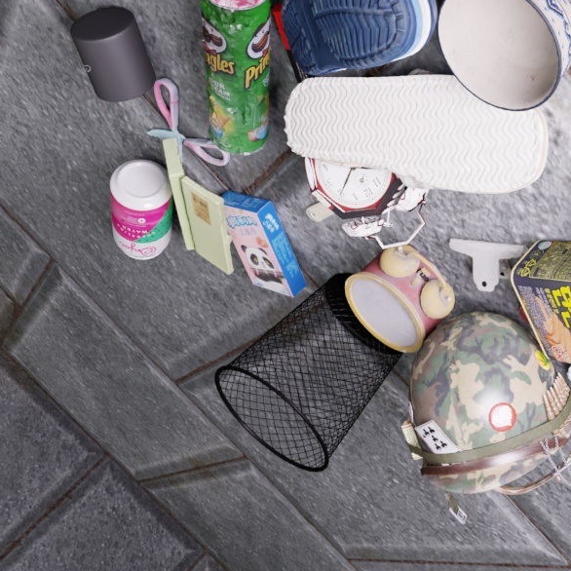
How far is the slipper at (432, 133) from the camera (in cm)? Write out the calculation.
Edges: (284, 114), (548, 143)
Actual size parallel to the image plane: about 25.4 cm
Apparent size = sqrt((548 - 284)^2 + (143 - 114)^2) = 266 px
Focal length: about 890 px
Distance = focal length * actual size / apparent size = 890 * 25.4 / 266 = 85.0 cm
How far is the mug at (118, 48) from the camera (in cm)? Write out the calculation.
Edges: (95, 9), (131, 99)
Actual size parallel to the image plane: about 12.1 cm
Apparent size = sqrt((131 - 95)^2 + (99 - 9)^2) = 97 px
Distance = focal length * actual size / apparent size = 890 * 12.1 / 97 = 111.0 cm
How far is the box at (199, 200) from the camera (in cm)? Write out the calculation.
Edges: (162, 140), (231, 273)
Actual size parallel to the image plane: about 21.0 cm
Apparent size = sqrt((231 - 162)^2 + (273 - 140)^2) = 150 px
Distance = focal length * actual size / apparent size = 890 * 21.0 / 150 = 124.6 cm
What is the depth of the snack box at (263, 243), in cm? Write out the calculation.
Edges: (240, 193), (283, 295)
Actual size parallel to the image plane: about 15.5 cm
Apparent size = sqrt((283 - 240)^2 + (295 - 193)^2) = 111 px
Distance = focal length * actual size / apparent size = 890 * 15.5 / 111 = 124.3 cm
